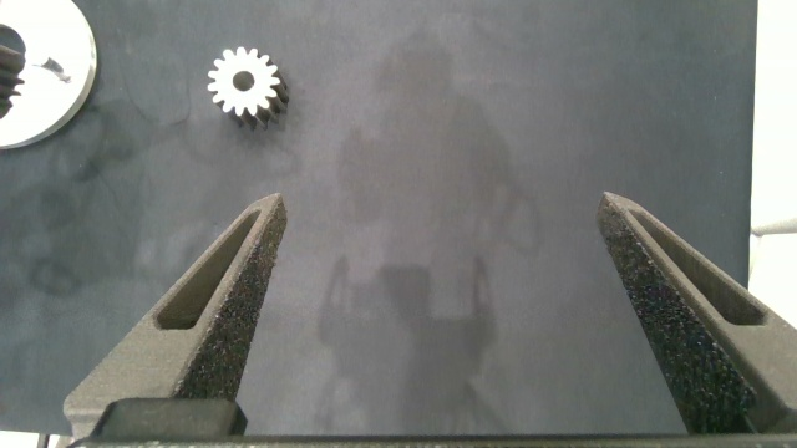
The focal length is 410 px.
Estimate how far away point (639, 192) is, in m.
0.32
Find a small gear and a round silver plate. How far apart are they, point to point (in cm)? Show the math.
Small gear: pixel (247, 86), depth ≈ 29.5 cm
Round silver plate: pixel (47, 23), depth ≈ 30.0 cm
Difference across the image ≈ 15.8 cm
Depth difference = 30.0 - 29.5 = 0.5 cm
Distance = √(difference across the image² + depth difference²) = √(15.8² + 0.5²) = 15.8 cm
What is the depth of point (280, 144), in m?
0.31
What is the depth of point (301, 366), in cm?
29.9
